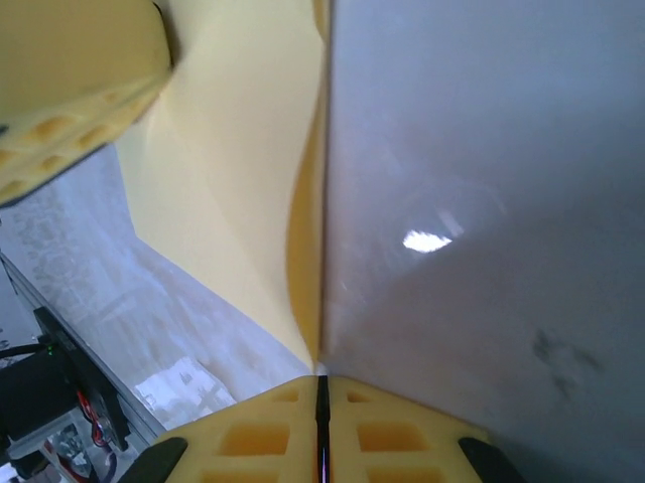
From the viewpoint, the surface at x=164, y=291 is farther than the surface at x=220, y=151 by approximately 5.9 cm.
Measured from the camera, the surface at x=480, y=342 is 6.1 cm away.
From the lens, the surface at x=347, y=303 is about 8.0 cm away.
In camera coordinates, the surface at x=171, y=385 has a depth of 18.9 cm.
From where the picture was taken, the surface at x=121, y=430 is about 31.5 cm away.
